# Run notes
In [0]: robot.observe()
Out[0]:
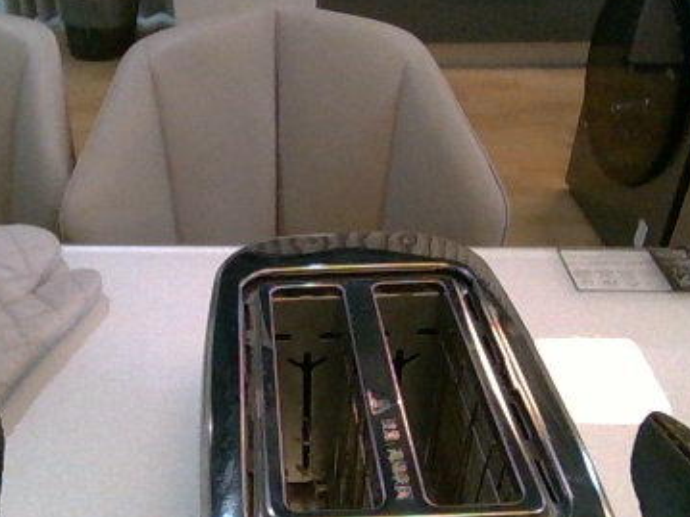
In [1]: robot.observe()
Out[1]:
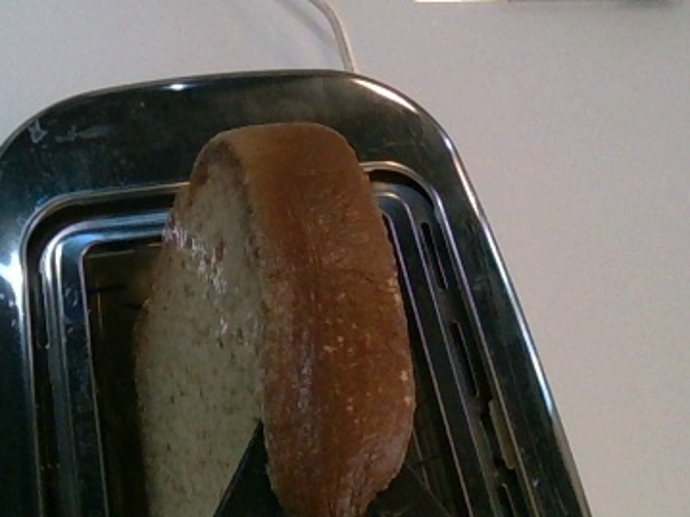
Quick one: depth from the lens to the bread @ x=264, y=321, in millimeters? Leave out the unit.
85
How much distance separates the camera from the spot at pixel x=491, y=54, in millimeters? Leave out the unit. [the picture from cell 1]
526
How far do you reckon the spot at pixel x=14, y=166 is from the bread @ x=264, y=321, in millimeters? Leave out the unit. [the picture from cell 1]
159
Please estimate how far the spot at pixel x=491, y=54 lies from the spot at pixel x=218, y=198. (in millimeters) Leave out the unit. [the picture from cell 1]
449
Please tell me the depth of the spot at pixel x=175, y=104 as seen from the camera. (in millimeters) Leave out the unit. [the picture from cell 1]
230
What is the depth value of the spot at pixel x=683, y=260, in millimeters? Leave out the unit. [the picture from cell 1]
491
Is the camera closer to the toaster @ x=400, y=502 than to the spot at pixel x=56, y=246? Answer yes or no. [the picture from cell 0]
Yes.
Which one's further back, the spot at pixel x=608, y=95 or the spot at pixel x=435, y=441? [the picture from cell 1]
spot at pixel x=608, y=95
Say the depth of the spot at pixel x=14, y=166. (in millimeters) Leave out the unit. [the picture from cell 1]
213
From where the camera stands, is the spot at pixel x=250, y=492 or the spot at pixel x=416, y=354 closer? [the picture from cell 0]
spot at pixel x=250, y=492
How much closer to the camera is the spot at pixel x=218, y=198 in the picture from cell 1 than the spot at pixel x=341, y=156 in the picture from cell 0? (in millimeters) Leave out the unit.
828
